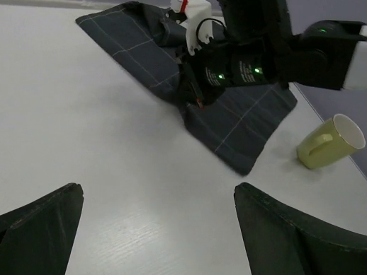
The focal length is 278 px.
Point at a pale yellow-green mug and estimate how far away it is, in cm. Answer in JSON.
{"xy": [330, 141], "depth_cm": 53.2}
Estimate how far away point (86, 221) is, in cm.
36.5
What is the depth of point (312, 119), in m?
0.725
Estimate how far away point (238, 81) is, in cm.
36.7
